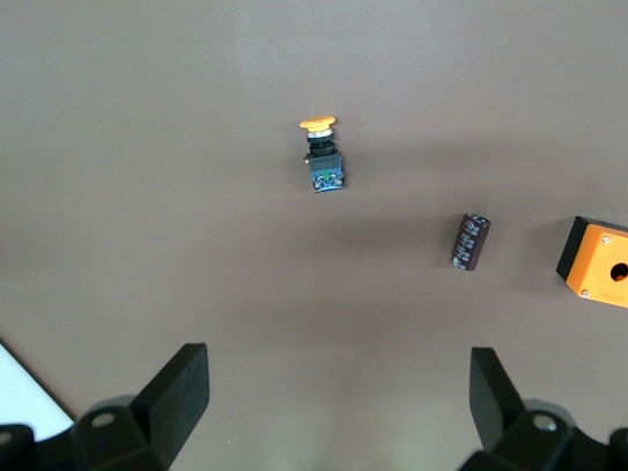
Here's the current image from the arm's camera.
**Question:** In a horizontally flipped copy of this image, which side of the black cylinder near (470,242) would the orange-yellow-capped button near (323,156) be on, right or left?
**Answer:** Right.

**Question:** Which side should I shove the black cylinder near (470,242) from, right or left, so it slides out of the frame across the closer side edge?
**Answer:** Left.

